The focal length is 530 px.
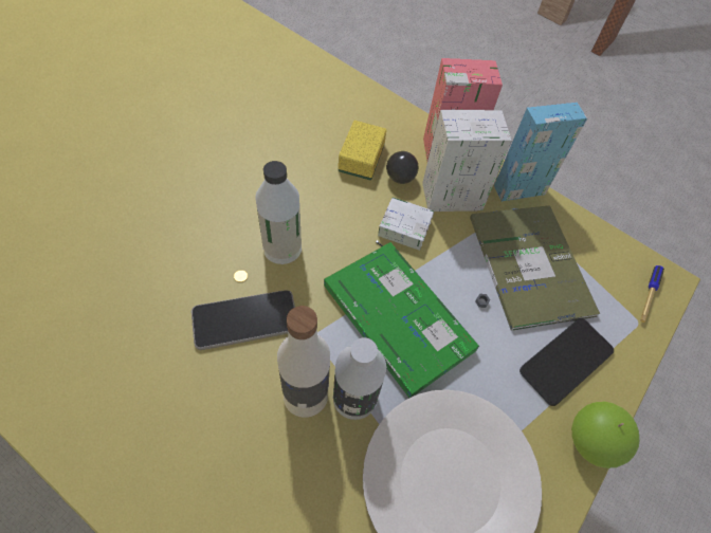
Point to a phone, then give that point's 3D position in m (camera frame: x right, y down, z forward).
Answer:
(566,362), at (0.313, 0.142, 0.770)

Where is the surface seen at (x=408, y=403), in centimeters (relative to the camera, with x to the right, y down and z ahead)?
(7.3, 18.4, 71.5)

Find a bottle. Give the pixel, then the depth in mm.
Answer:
(359,379), 613 mm

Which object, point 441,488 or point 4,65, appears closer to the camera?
point 441,488

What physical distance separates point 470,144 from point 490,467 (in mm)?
455

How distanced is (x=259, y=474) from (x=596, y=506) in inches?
43.20

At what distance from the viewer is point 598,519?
4.449 ft

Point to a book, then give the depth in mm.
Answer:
(532, 268), 852 mm

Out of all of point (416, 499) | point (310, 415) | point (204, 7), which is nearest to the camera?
point (416, 499)

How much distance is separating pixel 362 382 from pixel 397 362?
13.5 centimetres

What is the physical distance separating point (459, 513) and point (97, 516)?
42.8 cm

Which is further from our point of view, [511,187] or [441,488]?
[511,187]

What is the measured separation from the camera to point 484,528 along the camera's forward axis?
2.129 feet

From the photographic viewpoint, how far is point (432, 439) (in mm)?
704

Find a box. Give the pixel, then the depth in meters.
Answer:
(401,317), 0.779 meters

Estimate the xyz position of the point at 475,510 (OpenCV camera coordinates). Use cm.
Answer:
(15.1, 30.6, 66.0)

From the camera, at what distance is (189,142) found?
963 millimetres

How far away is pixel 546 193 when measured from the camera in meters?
0.956

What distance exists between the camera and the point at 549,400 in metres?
0.737

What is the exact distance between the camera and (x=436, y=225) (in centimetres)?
90.0

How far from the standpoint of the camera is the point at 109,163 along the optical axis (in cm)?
92.6
